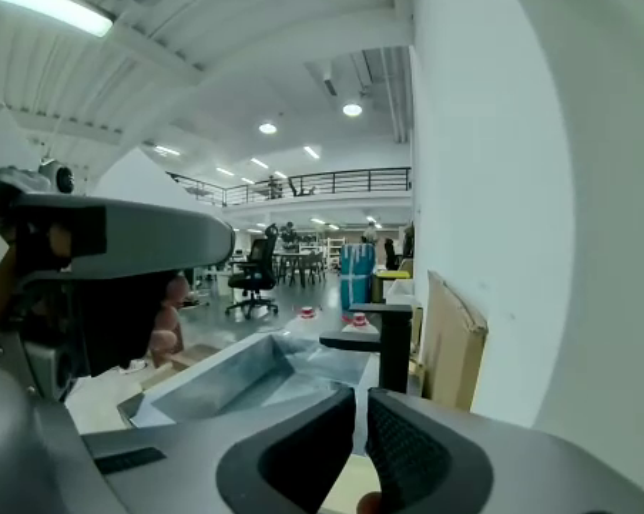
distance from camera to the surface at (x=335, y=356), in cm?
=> 58.3 centimetres
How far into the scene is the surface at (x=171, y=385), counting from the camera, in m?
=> 0.386 metres
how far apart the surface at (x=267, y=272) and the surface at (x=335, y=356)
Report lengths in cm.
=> 229.8 centimetres
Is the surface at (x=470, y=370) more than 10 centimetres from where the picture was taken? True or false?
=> true
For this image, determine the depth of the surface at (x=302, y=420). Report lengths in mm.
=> 67 millimetres
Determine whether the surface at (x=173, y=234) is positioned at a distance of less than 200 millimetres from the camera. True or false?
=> true
